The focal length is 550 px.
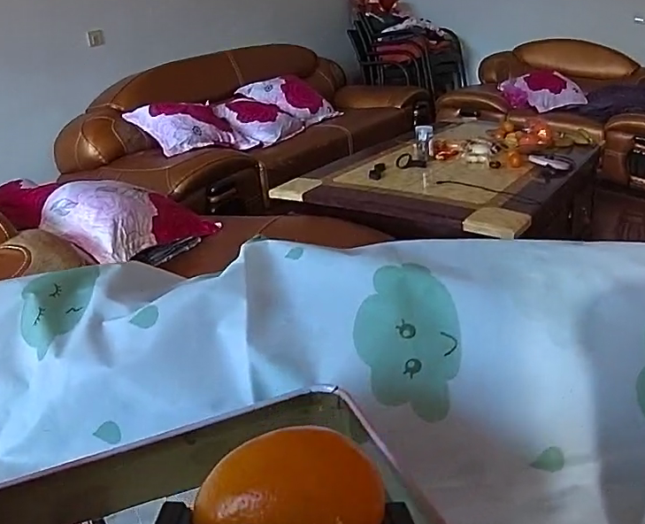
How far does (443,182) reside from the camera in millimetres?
1590

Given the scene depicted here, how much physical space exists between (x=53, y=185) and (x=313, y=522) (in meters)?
1.500

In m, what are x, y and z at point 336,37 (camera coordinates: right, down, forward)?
(0.137, -1.809, 4.100)

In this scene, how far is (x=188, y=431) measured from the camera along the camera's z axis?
0.571 feet

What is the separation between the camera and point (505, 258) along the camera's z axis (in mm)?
230

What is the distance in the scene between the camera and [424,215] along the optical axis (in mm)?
1374

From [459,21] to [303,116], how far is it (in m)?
1.931

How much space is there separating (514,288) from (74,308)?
0.204m

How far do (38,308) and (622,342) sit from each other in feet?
0.882

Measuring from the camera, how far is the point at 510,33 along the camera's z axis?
3.723m

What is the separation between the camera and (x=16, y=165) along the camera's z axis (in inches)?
90.79

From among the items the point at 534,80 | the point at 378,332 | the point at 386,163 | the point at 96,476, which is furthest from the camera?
the point at 534,80

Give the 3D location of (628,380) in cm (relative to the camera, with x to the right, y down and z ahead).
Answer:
(12.4, 4.1, 19.1)

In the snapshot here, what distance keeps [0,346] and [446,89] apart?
13.303ft

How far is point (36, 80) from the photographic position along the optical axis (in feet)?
7.609

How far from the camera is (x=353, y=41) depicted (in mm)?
4049

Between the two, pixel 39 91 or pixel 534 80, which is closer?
pixel 39 91

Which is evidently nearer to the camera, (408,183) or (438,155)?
(408,183)

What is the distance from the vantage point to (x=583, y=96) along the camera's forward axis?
301.2cm

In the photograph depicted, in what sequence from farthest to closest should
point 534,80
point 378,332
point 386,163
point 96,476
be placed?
point 534,80 → point 386,163 → point 378,332 → point 96,476

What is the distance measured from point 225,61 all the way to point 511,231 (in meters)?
2.293

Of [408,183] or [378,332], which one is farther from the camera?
[408,183]

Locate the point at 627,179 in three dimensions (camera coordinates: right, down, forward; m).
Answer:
(1.720, -0.548, 2.730)
